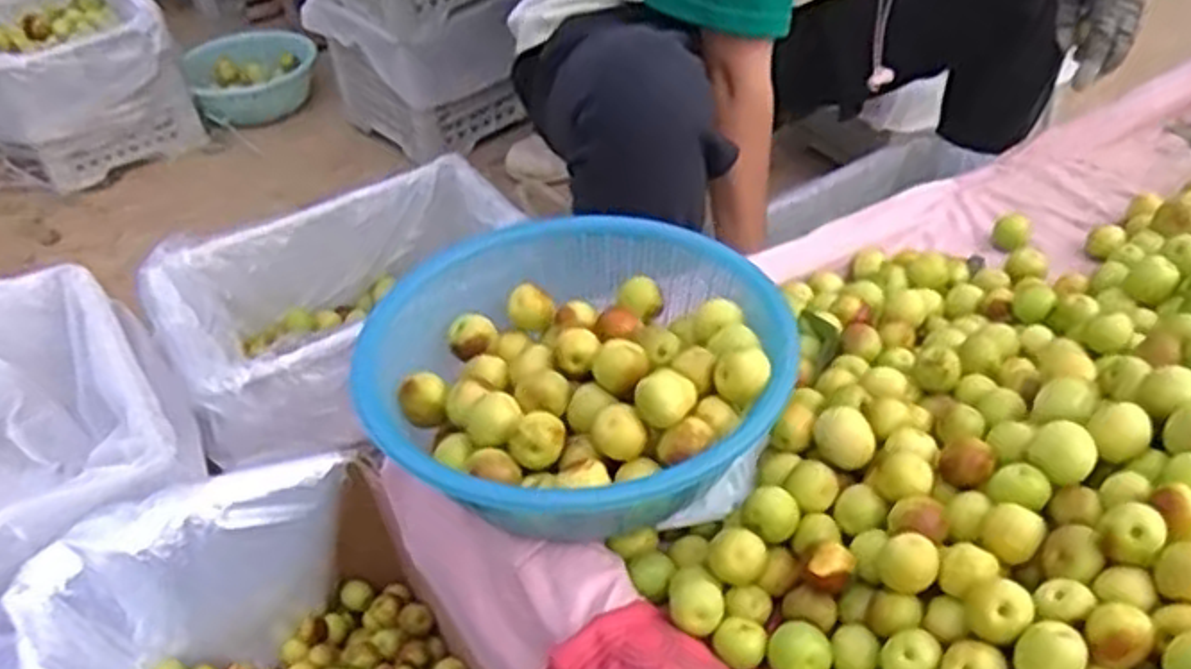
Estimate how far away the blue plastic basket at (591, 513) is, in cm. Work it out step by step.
Edges: (348, 378), (797, 378)
Physical size ~ 29.9 cm
Size in pixels = 797 - 348 = 449 px
Focal length ~ 1050 px
Depth = focal length * physical size / size in pixels = 1050 * 29.9 / 449 = 69.9 cm
